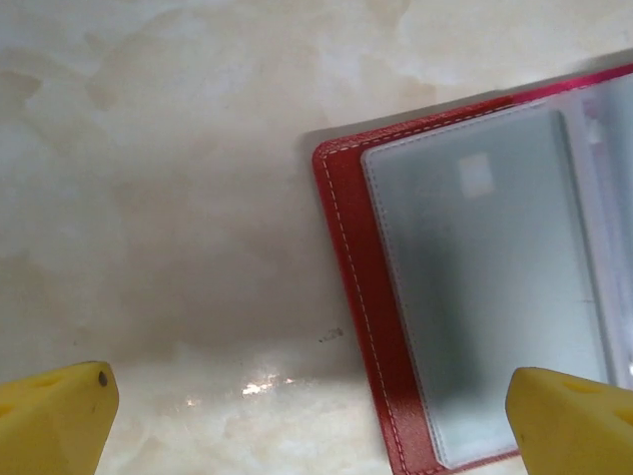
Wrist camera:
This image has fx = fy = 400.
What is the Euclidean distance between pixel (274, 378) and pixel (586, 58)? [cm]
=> 13.0 centimetres
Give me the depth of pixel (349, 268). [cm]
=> 11.4 centimetres
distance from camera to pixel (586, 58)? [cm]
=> 11.3 centimetres
